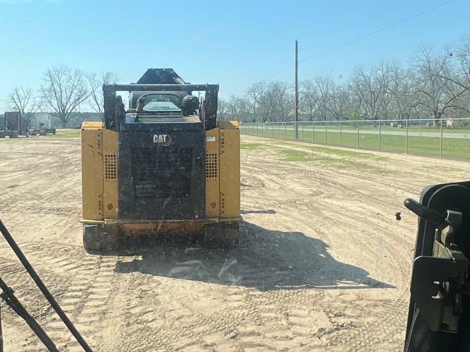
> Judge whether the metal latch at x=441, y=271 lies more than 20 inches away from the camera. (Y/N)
Y.
